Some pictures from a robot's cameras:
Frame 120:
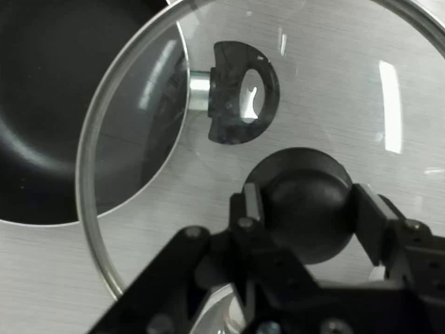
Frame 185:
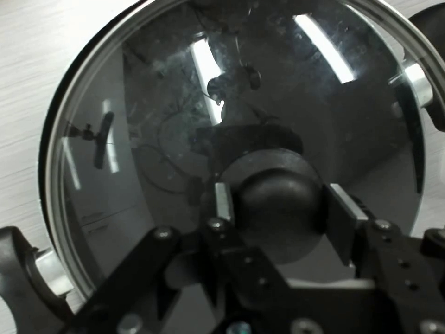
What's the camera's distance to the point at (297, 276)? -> 21.3 cm
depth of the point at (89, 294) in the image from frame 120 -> 43.5 cm
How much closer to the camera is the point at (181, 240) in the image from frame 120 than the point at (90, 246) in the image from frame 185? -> 9.9 cm
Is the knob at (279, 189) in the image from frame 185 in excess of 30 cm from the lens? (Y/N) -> N
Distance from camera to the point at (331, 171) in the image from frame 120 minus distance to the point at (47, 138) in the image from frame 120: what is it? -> -22.6 cm
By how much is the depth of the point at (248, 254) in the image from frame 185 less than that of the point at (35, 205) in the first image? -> 23.3 cm
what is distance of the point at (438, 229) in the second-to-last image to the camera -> 41.6 cm
